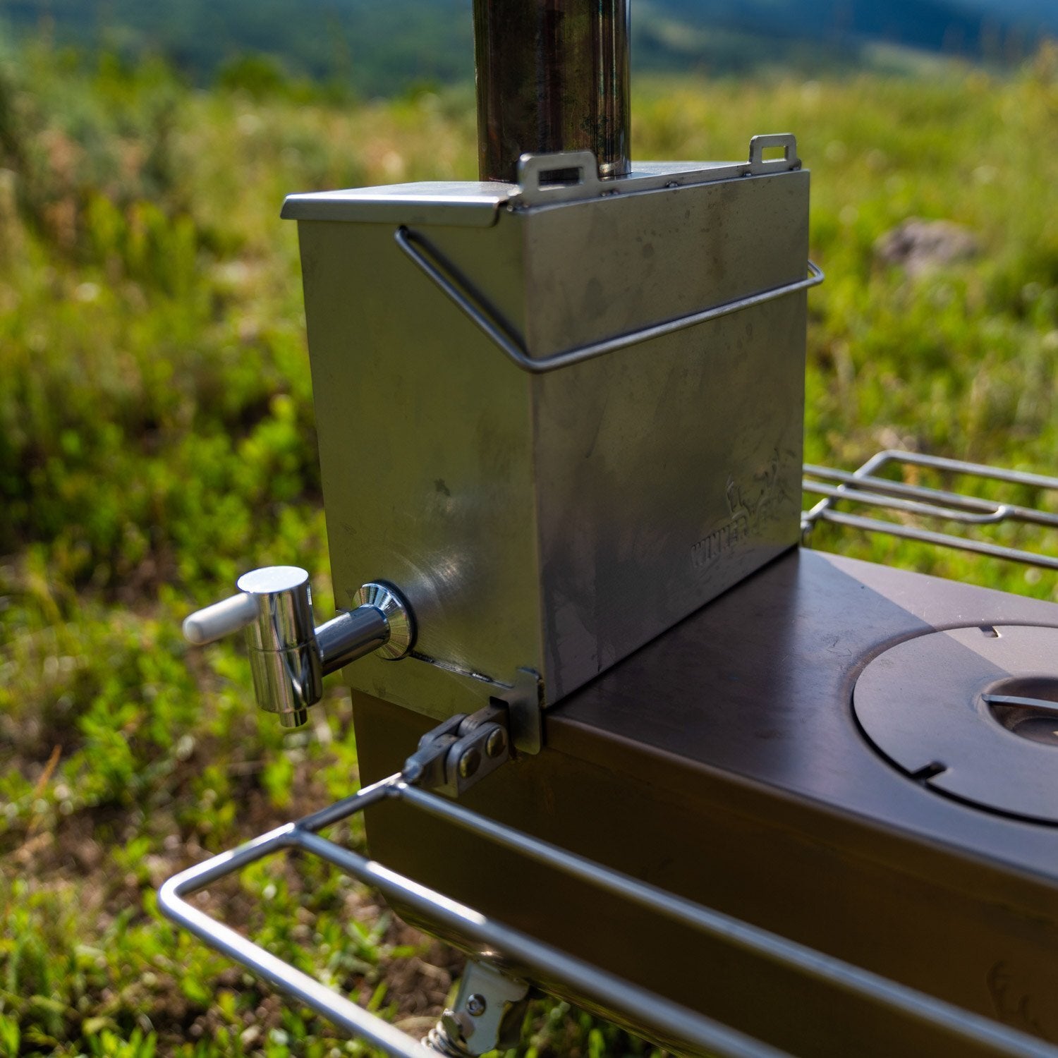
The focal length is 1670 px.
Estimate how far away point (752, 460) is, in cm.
76.3
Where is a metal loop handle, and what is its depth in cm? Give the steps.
Pixel: (578, 353)
Edges: (412, 262), (822, 281)
Span in pixels = √((822 - 412)² + (281 - 262)²) = 410 px
Real span ≈ 15.1 cm
Depth = focal length · real span / span in pixels = 1670 · 15.1 / 410 = 61.5 cm
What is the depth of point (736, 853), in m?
0.621
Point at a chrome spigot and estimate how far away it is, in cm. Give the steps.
Pixel: (298, 636)
Edges: (184, 636), (412, 634)
Span in pixels = √((412 - 184)² + (636 - 634)²) = 228 px
Real span ≈ 8.5 cm
Depth = focal length · real span / span in pixels = 1670 · 8.5 / 228 = 62.3 cm
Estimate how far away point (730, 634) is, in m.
0.719
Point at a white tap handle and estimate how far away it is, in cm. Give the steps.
Pixel: (220, 619)
Edges: (184, 636), (256, 602)
Span in pixels = √((256 - 184)² + (636 - 602)²) = 80 px
Real span ≈ 2.7 cm
Depth = focal length · real span / span in pixels = 1670 · 2.7 / 80 = 56.4 cm
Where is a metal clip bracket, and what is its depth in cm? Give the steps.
Pixel: (460, 751)
Edges: (408, 782), (508, 723)
Span in pixels = √((508 - 408)² + (782 - 723)²) = 116 px
Real span ≈ 4.4 cm
Depth = focal length · real span / span in pixels = 1670 · 4.4 / 116 = 63.3 cm
